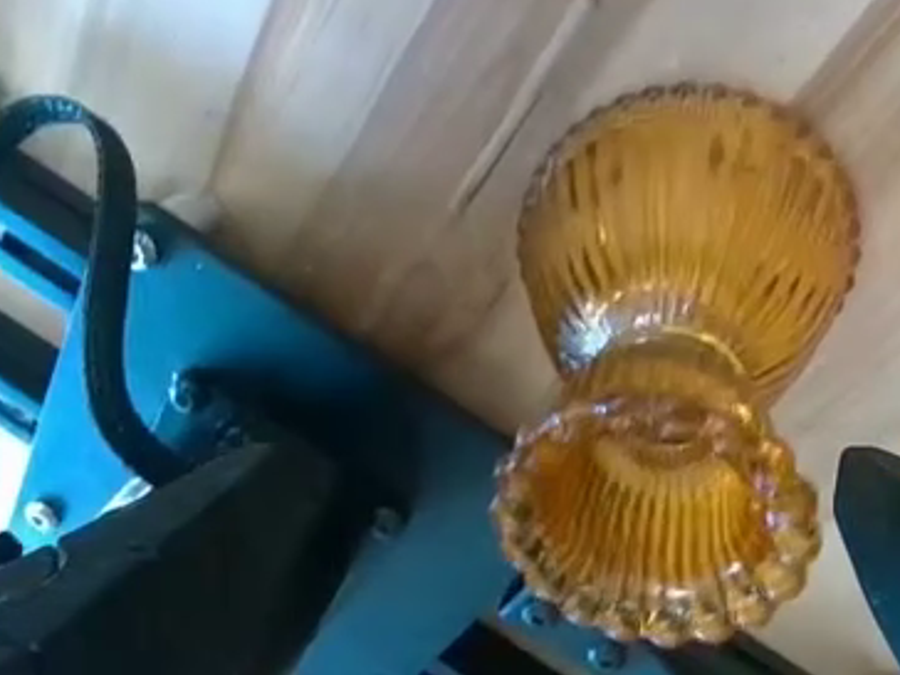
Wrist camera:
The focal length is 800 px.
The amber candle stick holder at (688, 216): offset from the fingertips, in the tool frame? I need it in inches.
1.0 in right, 1.2 in up, 1.6 in forward

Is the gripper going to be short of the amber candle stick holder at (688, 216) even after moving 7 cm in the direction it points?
no

